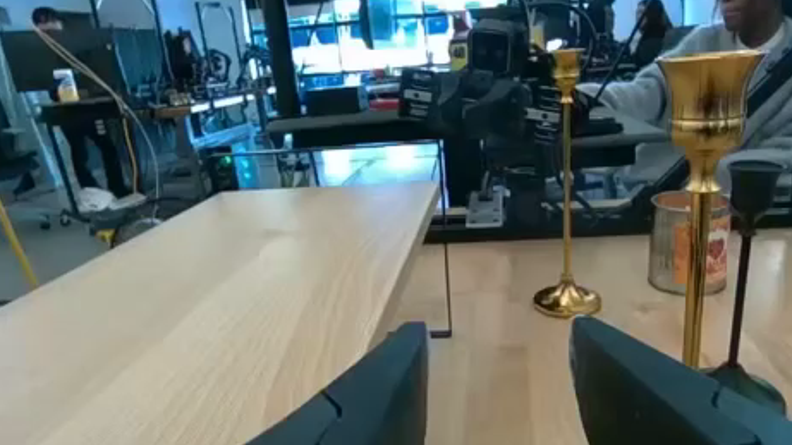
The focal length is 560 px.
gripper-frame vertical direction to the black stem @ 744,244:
Down
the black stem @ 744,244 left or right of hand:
Right
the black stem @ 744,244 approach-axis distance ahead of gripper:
23.2 centimeters
